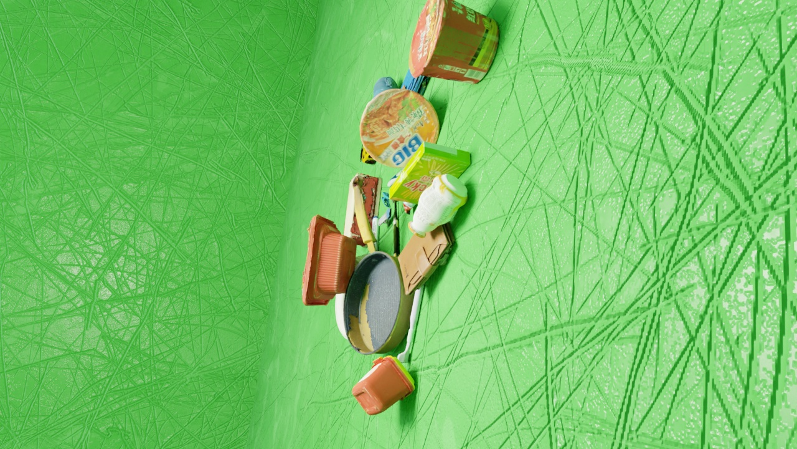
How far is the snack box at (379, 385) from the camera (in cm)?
97.9
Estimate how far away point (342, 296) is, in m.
1.24
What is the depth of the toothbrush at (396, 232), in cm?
120.9
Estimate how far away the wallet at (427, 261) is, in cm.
97.8
